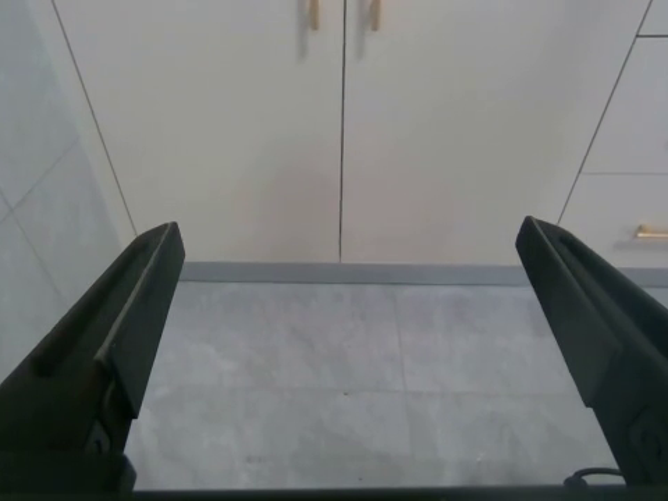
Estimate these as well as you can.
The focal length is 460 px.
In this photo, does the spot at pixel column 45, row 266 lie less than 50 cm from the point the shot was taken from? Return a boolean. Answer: false
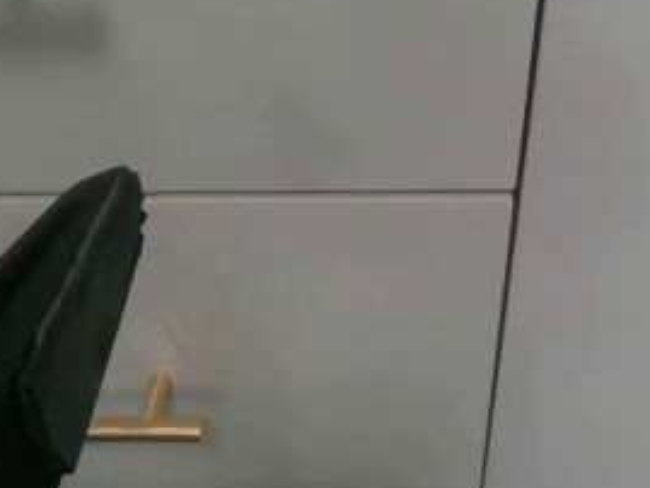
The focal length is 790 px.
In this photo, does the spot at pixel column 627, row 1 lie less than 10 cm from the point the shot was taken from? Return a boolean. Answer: false
